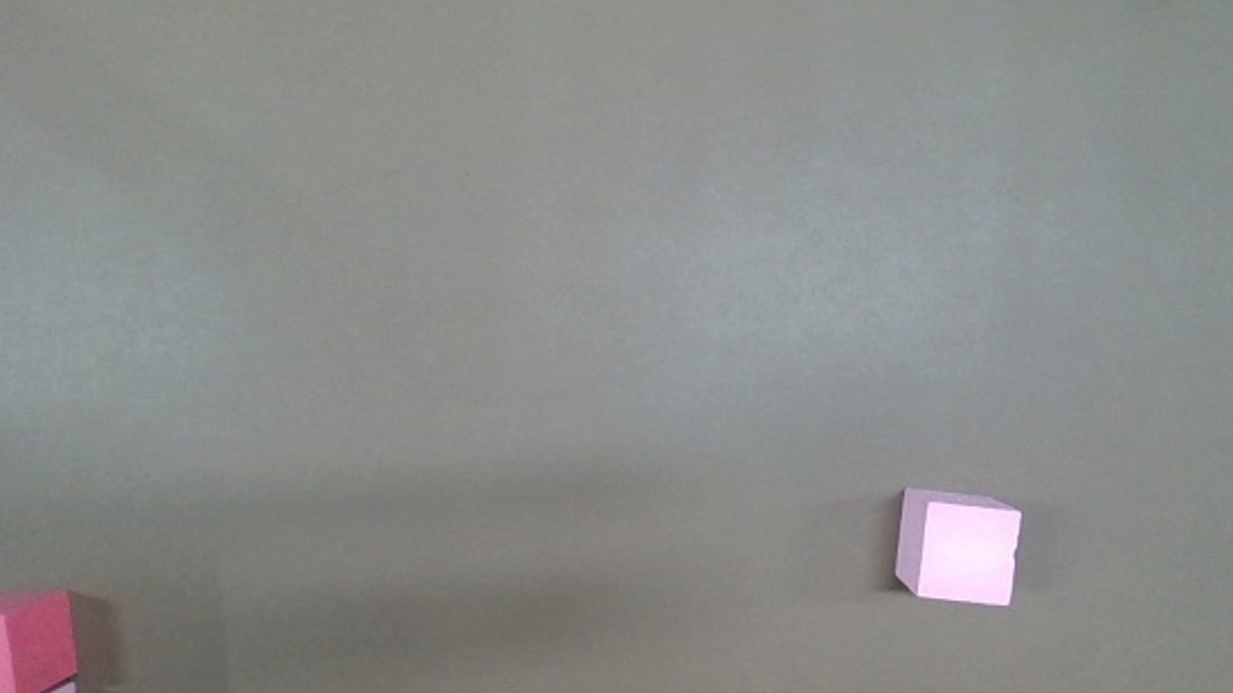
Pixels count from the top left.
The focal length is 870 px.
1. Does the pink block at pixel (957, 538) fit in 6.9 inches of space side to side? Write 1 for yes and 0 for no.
1
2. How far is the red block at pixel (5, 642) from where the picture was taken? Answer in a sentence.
Seen from the camera, the red block at pixel (5, 642) lies at a depth of 21.8 inches.
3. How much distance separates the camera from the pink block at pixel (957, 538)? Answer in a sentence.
The pink block at pixel (957, 538) appears at a camera distance of 21.6 inches.
